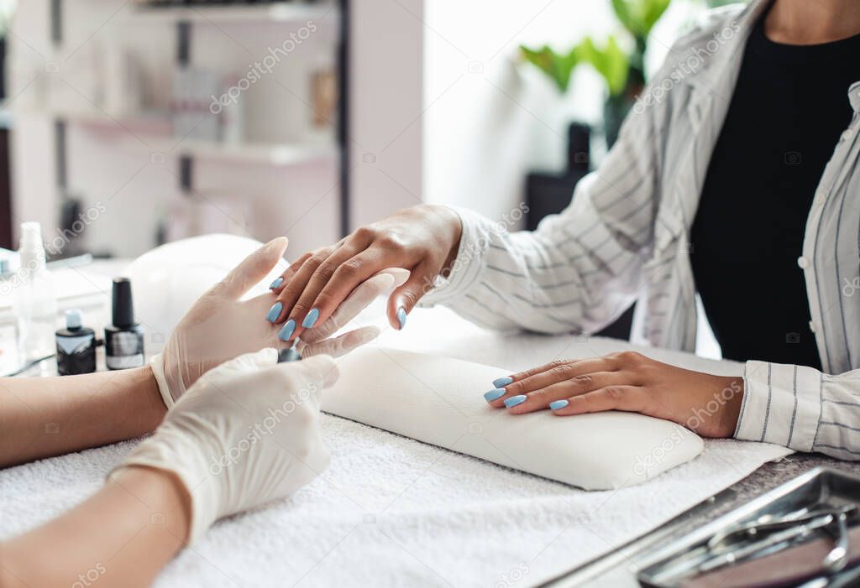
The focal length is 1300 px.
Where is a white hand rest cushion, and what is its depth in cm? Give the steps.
Pixel: (497, 432)
Edges: (339, 380), (693, 457)
Span in pixels = √((693 - 339)² + (457 - 380)²) = 362 px
Actual span ≈ 26.3 cm
Distance from the camera = focal length × actual span / span in pixels = 1300 × 26.3 / 362 = 94.4 cm
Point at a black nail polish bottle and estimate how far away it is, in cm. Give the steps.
Pixel: (123, 330)
Edges: (121, 278), (124, 368)
Span in pixels = √((124 - 121)² + (368 - 278)²) = 90 px
Actual span ≈ 7.7 cm
Distance from the camera = focal length × actual span / span in pixels = 1300 × 7.7 / 90 = 111.2 cm
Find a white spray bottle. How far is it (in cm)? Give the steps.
Pixel: (34, 299)
Edges: (30, 222), (42, 373)
Span in pixels = √((42 - 30)² + (373 - 222)²) = 151 px
Actual span ≈ 13.5 cm
Distance from the camera = focal length × actual span / span in pixels = 1300 × 13.5 / 151 = 116.2 cm
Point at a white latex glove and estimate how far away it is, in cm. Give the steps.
Pixel: (246, 325)
Edges: (153, 358), (406, 276)
Span in pixels = √((406 - 153)² + (358 - 276)²) = 266 px
Actual span ≈ 20.6 cm
Distance from the camera = focal length × actual span / span in pixels = 1300 × 20.6 / 266 = 100.7 cm
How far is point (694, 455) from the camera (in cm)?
93.4
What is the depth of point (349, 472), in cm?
91.5
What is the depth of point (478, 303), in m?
1.18
